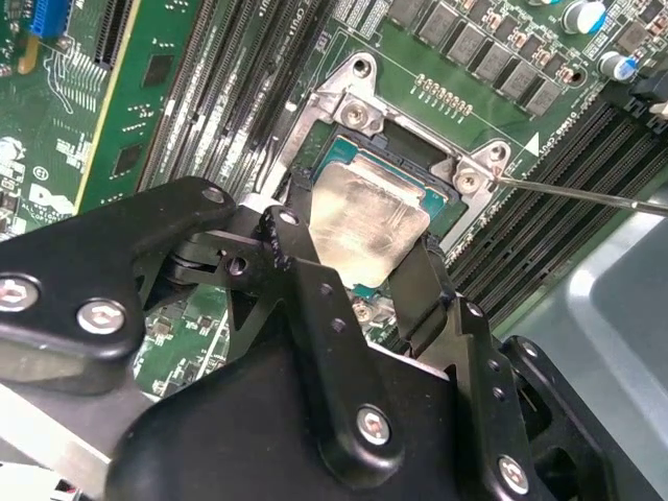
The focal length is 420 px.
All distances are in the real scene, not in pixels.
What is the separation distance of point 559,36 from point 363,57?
0.060 meters

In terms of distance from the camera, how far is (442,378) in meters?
0.091

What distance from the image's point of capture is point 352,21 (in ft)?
0.401

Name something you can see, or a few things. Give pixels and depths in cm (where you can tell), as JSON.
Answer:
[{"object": "cpu", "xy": [367, 214], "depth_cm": 14.3}, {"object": "thin wire locking lever", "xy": [585, 194]}]

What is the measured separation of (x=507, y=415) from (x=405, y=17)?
0.357 feet

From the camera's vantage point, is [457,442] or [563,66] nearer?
[457,442]

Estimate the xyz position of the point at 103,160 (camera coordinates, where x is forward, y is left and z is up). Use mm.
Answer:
(115, 64, 25)

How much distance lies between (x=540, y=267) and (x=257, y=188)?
0.118 metres

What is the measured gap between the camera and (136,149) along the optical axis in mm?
128

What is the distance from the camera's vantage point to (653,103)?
12.6 centimetres

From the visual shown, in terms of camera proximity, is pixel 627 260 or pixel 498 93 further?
pixel 627 260

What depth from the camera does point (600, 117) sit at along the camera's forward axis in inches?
5.29

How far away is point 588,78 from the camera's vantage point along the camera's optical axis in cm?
13.2

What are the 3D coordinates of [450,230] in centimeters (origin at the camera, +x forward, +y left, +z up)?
(15.9, -4.6, 0.7)

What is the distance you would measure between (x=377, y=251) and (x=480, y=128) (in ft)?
0.179

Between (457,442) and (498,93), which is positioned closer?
(457,442)

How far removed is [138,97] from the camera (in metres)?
0.113

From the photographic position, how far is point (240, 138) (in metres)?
0.140
